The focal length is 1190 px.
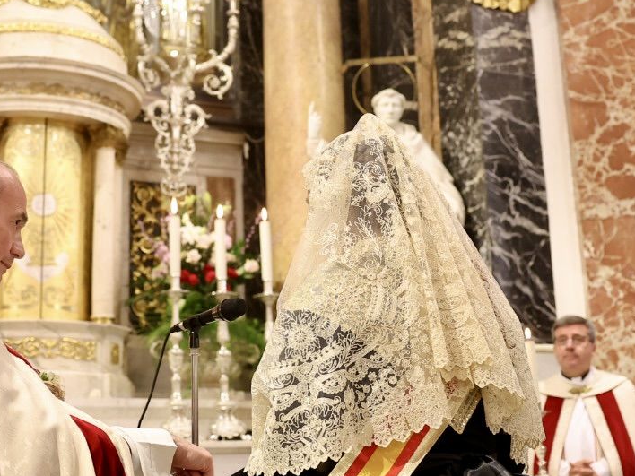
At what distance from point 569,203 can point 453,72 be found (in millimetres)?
1162

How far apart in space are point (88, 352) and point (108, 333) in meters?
0.19

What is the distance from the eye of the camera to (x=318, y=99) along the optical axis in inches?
323

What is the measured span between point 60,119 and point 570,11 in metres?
3.48

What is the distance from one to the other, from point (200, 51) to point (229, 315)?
620 centimetres

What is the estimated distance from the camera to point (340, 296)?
8.43 feet

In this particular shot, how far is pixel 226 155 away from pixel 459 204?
6.62 ft

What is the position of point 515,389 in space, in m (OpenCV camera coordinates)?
(0.42, 0.32, 2.58)

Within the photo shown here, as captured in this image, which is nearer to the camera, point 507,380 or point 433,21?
point 507,380

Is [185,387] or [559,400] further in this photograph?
[185,387]

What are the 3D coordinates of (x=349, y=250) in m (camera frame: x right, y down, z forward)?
(0.07, 0.03, 2.64)

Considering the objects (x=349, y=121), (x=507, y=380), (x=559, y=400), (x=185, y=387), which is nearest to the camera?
(x=507, y=380)

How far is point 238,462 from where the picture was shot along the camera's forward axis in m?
5.54

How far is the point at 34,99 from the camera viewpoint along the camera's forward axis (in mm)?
6411

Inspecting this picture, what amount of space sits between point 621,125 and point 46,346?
3.88m

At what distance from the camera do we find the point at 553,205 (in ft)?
25.0

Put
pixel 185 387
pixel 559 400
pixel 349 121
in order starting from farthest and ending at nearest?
pixel 349 121 > pixel 185 387 > pixel 559 400

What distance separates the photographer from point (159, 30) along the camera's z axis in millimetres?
8541

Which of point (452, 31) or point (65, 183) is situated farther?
point (452, 31)

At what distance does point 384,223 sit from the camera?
8.70 feet

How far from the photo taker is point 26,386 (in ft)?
8.66

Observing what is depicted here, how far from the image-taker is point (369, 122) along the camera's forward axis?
2726 mm

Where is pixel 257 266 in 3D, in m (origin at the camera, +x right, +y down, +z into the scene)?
(-0.37, 0.17, 7.27)
